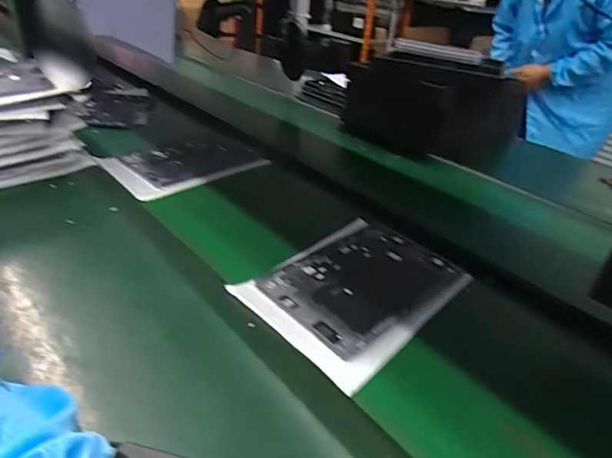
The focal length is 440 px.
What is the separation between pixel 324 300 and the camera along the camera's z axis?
551 mm

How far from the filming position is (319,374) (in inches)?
17.62

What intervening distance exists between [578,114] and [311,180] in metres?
1.541

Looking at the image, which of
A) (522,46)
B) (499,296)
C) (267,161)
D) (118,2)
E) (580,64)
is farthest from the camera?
(522,46)

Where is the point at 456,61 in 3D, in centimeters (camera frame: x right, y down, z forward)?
(39.1, -43.7, 113.2)

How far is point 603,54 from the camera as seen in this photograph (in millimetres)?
1527

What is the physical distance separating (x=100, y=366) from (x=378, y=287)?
0.347 metres

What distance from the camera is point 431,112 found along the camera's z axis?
114.0 cm

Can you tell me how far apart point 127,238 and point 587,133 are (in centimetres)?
188.9

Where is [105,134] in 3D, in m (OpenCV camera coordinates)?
(-0.463, -0.218, 1.005)

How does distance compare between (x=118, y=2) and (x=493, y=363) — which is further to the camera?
(x=118, y=2)

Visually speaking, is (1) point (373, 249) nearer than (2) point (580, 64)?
Yes

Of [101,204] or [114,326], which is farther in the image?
[101,204]

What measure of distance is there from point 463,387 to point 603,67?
161.9 centimetres

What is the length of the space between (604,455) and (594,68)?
155.3cm

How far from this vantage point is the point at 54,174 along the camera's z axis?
77.8cm

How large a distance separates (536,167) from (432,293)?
76.9 centimetres

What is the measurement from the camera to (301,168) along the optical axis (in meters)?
0.911

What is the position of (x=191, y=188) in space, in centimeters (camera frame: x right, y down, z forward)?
(-20.8, -7.3, 78.7)

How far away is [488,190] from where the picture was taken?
881mm

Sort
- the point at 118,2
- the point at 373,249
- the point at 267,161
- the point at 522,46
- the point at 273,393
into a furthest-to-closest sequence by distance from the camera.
the point at 522,46
the point at 118,2
the point at 267,161
the point at 373,249
the point at 273,393

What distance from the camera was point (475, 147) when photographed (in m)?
1.164

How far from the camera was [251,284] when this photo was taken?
1.845ft
